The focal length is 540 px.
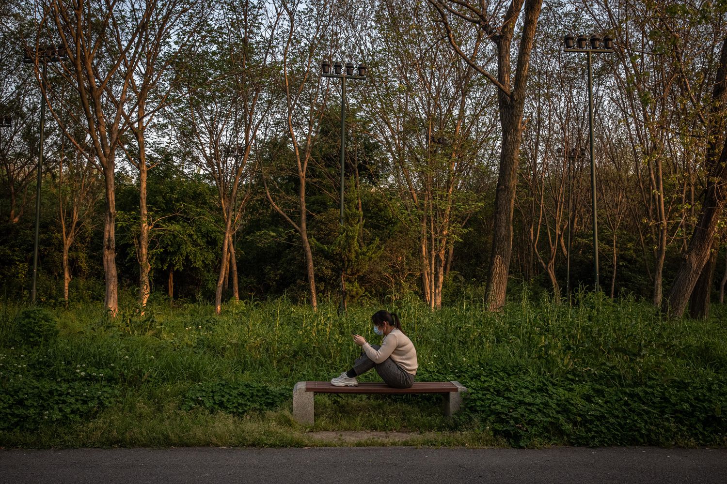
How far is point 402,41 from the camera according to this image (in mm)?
18766

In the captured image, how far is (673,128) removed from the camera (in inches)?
577

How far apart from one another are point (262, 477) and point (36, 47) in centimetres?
1239

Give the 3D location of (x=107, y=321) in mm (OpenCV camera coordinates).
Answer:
(-4726, 1465, 10070)

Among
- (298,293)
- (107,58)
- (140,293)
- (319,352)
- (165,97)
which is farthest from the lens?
(298,293)

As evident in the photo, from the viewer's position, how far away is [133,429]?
569 centimetres

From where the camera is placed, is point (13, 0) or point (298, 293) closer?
point (13, 0)

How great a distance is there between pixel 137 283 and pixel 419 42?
17.4m

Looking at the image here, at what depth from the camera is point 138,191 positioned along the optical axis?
24812 millimetres

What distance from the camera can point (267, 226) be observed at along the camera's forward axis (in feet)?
94.9

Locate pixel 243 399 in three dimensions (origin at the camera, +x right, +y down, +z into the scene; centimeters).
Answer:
(-145, 190, 657)

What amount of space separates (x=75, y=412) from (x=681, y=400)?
675 centimetres

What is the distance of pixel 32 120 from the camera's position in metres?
26.0

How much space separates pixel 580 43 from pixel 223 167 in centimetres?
1436

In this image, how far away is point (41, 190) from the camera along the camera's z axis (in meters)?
27.6

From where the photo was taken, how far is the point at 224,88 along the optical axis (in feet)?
65.9

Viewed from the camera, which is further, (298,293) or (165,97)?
(298,293)

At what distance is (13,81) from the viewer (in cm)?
2472

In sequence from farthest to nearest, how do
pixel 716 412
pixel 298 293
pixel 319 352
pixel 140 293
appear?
pixel 298 293, pixel 140 293, pixel 319 352, pixel 716 412

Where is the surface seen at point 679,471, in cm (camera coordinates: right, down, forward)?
(284, 206, 489)

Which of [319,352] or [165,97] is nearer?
[319,352]

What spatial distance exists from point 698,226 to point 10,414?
1371 cm

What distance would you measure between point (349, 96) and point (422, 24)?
4306 millimetres
